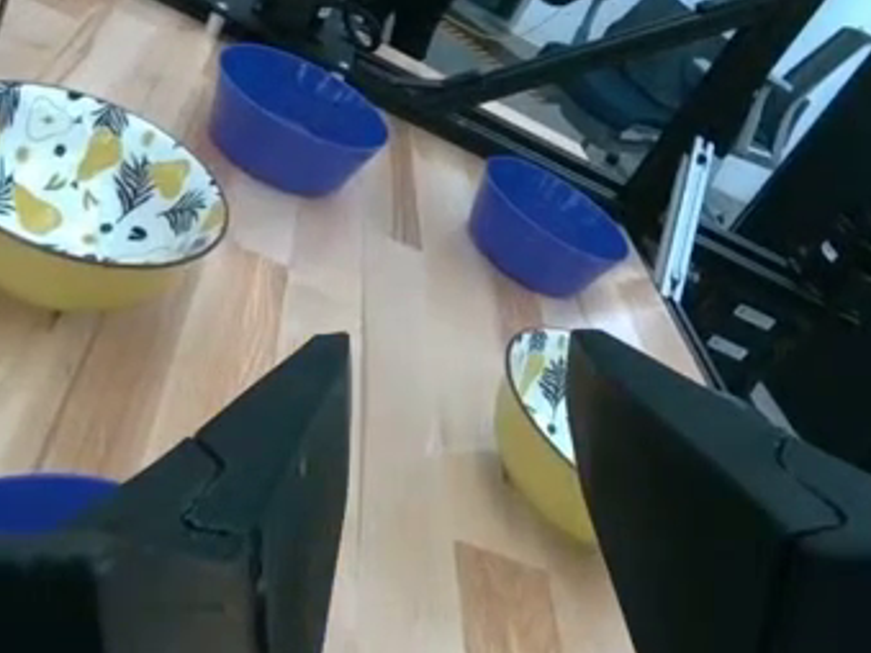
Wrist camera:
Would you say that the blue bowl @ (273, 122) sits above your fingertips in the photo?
yes
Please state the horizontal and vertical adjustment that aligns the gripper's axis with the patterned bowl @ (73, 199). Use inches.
6.1in left, 2.3in down
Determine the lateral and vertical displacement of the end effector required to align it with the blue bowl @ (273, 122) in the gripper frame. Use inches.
3.2in left, 2.0in down
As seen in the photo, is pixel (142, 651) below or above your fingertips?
below
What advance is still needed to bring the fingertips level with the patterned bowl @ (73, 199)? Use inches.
10.2in
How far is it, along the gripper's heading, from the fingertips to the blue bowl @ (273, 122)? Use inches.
15.1in
